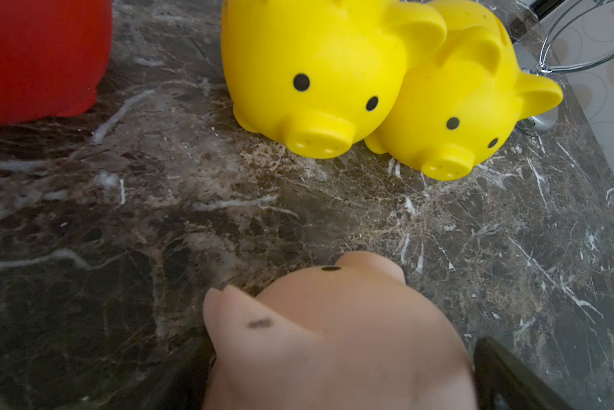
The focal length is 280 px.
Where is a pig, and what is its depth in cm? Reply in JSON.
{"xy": [324, 40], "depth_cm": 11.3}
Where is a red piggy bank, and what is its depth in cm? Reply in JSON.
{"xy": [28, 0], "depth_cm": 7.9}
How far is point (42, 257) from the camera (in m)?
0.118
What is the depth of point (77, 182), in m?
0.131
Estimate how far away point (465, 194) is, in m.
0.274
